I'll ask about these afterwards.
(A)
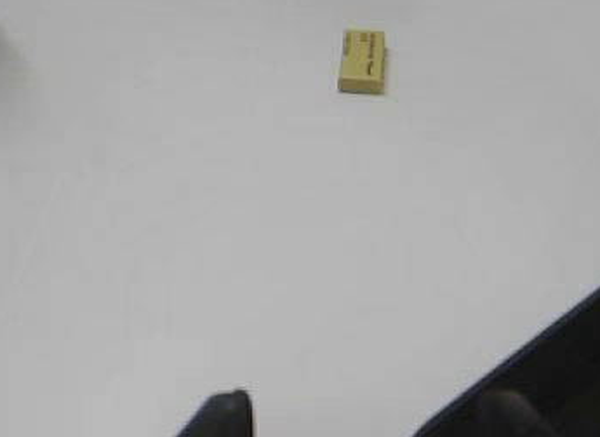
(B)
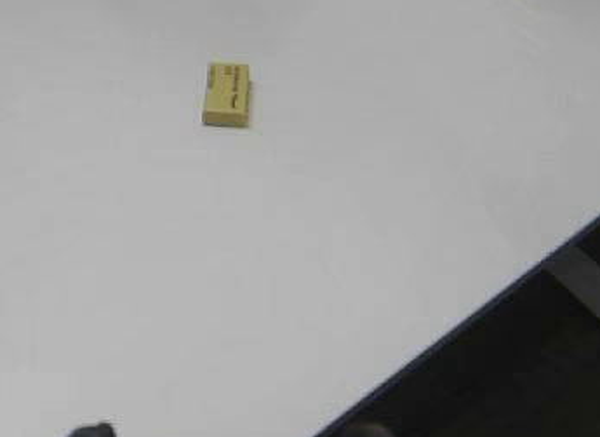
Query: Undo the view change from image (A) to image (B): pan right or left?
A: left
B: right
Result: A: left
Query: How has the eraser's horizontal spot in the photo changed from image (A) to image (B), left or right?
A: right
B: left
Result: B: left
